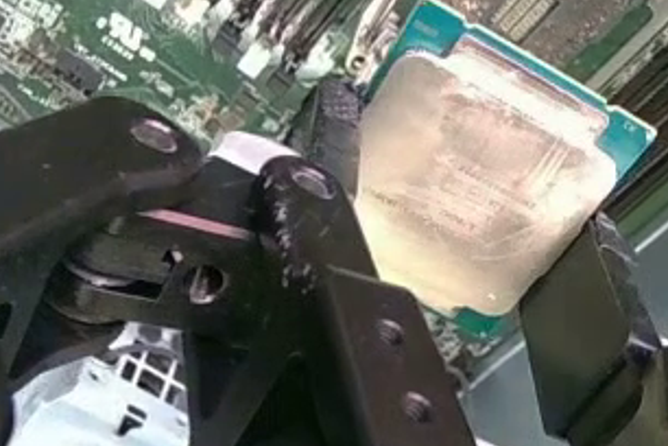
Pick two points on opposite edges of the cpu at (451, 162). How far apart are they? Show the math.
Physical size ≈ 4.2 cm
Edge pixels: (364, 109), (573, 237)
Apparent size = √((573 - 364)² + (237 - 109)²) = 245 px
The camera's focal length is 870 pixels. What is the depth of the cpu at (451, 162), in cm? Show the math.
Depth = focal length × physical size / apparent size = 870 × 4.2 / 245 = 14.9 cm
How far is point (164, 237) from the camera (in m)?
0.10
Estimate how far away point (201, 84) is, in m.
0.29
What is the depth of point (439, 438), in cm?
7.7
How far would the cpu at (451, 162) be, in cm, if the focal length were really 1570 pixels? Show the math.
Depth = focal length × physical size / apparent size = 1570 × 4.2 / 245 = 26.9 cm
